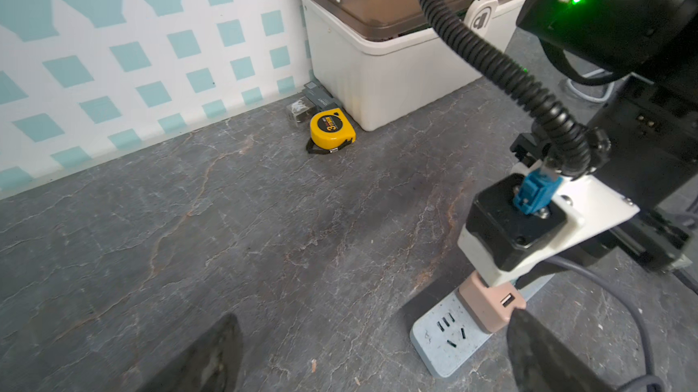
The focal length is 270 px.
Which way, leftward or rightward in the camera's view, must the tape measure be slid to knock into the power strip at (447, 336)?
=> Rightward.
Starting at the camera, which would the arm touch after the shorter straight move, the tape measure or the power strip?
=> The power strip.
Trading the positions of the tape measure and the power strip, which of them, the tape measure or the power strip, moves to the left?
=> The power strip.
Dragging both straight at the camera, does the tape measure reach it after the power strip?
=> Yes.
